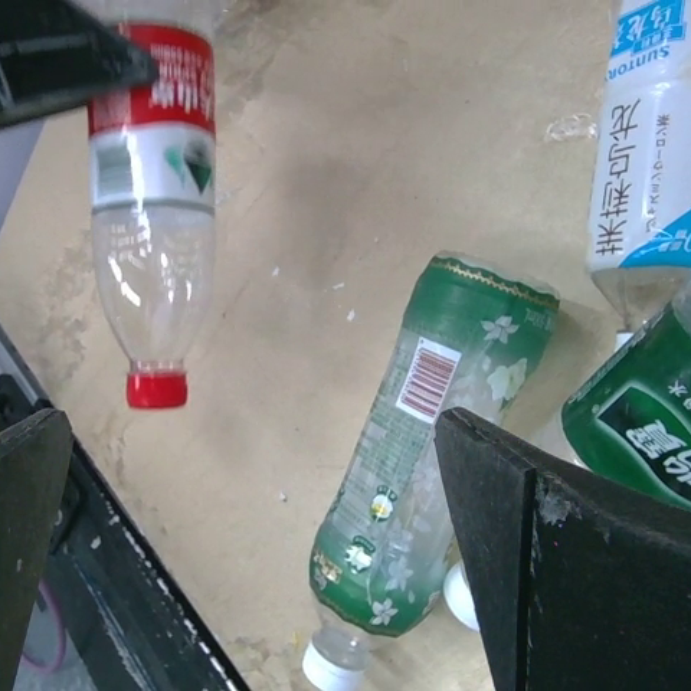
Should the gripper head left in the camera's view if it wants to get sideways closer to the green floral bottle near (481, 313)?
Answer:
no
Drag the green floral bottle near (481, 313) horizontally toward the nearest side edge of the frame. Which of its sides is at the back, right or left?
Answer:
left
